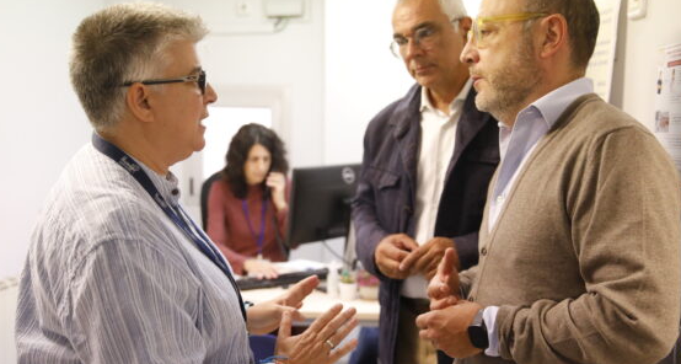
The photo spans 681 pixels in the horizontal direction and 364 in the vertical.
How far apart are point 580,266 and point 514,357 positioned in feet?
0.68

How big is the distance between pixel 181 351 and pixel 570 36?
0.94 metres

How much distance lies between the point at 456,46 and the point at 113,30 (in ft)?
3.60

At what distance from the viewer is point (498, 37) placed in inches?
51.2

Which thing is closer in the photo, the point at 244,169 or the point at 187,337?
the point at 187,337

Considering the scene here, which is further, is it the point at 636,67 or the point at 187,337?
the point at 636,67

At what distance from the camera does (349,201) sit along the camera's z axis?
2.81m

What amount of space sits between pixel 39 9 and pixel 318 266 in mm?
2383

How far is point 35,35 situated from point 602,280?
3673 millimetres

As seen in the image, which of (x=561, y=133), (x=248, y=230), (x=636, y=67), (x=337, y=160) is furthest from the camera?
(x=337, y=160)

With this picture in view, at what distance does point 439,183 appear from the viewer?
1.86 metres

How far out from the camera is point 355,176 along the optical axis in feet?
9.51

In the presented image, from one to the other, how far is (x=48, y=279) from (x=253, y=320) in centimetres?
50

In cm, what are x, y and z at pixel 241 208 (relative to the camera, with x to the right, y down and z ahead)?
(-53, 14, 335)

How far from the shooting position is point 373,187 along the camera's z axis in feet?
6.87

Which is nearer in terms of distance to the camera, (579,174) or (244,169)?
(579,174)

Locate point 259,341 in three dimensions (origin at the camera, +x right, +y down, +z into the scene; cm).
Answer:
(-29, 57, 220)

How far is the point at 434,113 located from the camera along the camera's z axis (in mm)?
1919

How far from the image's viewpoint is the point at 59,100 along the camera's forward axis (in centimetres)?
402

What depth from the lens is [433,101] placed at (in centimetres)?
195

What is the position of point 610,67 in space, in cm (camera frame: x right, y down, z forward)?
(75, -32, 172)

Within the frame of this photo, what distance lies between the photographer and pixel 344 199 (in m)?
2.83

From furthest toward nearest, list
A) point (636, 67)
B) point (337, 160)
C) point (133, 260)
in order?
point (337, 160) → point (636, 67) → point (133, 260)
